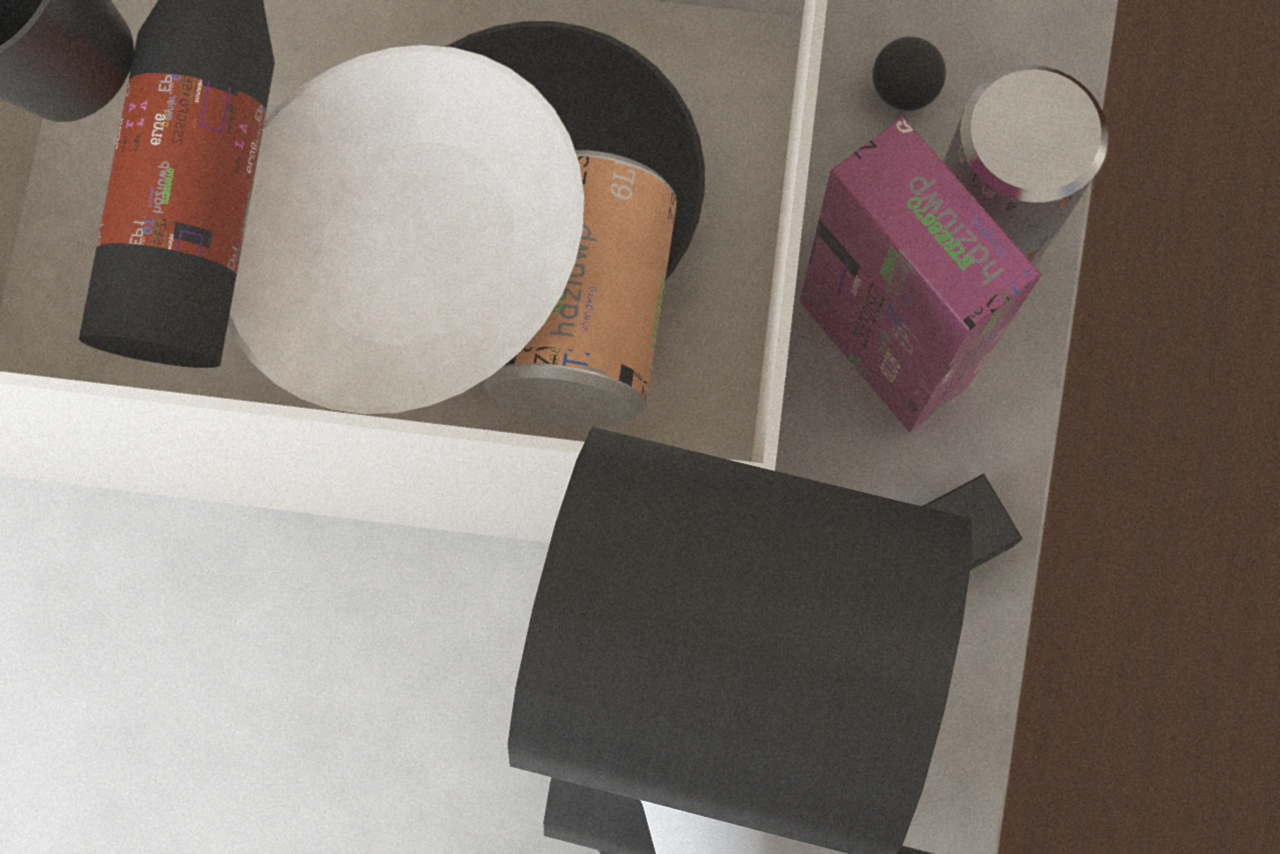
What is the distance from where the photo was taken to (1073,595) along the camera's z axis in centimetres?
166.7

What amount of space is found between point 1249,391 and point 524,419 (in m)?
1.065

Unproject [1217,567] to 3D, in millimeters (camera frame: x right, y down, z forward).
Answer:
(555, 135, 1671)

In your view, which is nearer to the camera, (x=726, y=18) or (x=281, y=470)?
(x=281, y=470)

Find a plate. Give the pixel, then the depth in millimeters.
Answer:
(404, 230), 790 millimeters

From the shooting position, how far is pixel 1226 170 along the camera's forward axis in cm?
176.4

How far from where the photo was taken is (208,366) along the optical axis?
30.20 inches

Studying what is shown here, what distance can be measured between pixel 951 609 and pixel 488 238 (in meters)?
0.401

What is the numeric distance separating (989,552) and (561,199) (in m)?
0.266

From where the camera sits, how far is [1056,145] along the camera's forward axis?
2.544 feet

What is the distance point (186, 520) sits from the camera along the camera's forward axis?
0.868 meters

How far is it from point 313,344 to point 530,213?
0.372 ft

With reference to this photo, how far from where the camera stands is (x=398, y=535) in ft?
2.834

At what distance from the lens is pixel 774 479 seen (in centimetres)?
45.8

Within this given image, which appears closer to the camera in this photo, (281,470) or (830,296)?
(281,470)

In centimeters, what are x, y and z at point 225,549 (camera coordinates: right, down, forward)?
(-20.6, 6.1, 86.4)

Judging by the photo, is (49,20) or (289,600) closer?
(49,20)

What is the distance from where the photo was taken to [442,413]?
0.875 m
